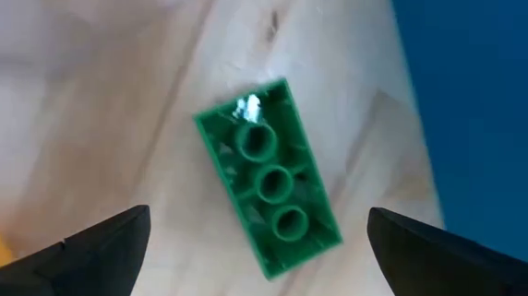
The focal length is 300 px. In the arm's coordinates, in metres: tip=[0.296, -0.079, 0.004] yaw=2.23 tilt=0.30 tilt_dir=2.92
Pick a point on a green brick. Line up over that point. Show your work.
Green brick: pixel (267, 203)
Spot straight below the gripper: (262, 219)
Offset right in the picture ≈ 0.001 m
Offset up in the picture ≈ 0.007 m
Picture right, in the arm's axes = (cos(yaw), sin(yaw)) = (cos(2.23), sin(2.23)) = (-0.612, 0.790)
Picture up, in the arm's axes = (-sin(yaw), cos(yaw)) = (-0.790, -0.612)
Move = offset right × picture right + offset up × picture up = 0.001 × (-0.612, 0.790) + 0.007 × (-0.790, -0.612) = (-0.006, -0.003) m
Target = tip + move = (0.296, -0.079) + (-0.006, -0.003) = (0.290, -0.082) m
Length of the move = √((-0.006)² + (-0.003)²) = 0.007 m
Already lined up (within 0.02 m)? 0.007 < 0.02, so yes
